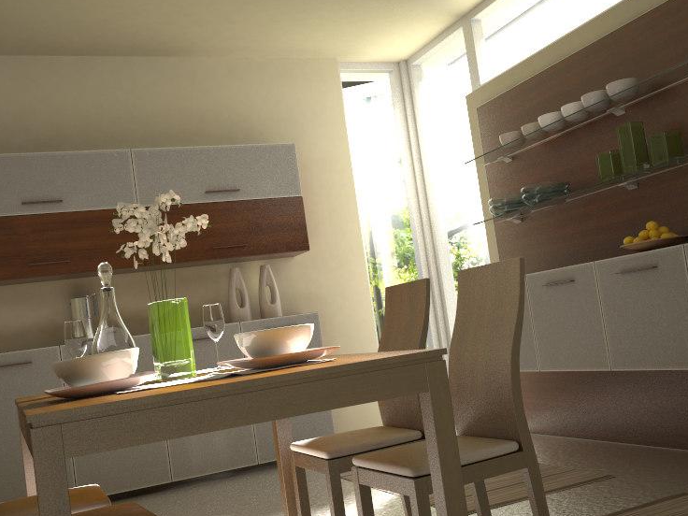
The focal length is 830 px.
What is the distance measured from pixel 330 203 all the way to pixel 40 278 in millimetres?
2193

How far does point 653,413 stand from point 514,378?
91.4 inches

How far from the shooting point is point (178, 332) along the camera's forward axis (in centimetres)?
262

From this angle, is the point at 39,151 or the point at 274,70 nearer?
the point at 39,151

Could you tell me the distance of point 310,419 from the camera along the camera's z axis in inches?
227

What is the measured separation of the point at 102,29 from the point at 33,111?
30.1 inches

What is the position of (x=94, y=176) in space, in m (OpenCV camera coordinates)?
(-1.61, -0.53, 5.43)

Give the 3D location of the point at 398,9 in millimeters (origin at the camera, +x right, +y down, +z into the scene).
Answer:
(379, -1713, 5746)

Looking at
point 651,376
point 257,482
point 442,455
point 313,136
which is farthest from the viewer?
point 313,136

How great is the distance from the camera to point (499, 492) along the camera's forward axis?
3.89m

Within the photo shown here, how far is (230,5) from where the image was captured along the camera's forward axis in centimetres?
530

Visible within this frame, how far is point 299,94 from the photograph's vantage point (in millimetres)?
6428

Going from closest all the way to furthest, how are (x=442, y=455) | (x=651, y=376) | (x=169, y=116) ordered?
(x=442, y=455) → (x=651, y=376) → (x=169, y=116)

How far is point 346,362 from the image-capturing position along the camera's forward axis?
2.10m

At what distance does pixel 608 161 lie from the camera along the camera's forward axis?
4.27 meters

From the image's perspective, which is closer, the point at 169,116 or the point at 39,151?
the point at 39,151

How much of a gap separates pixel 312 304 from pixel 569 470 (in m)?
2.62

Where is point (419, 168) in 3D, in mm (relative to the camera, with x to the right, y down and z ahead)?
(619, -732, 6800)

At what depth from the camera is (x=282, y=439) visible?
3302mm

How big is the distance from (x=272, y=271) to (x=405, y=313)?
10.1 ft

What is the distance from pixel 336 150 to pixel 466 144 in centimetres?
102

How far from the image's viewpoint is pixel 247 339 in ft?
7.64

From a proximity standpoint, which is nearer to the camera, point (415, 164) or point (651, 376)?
point (651, 376)
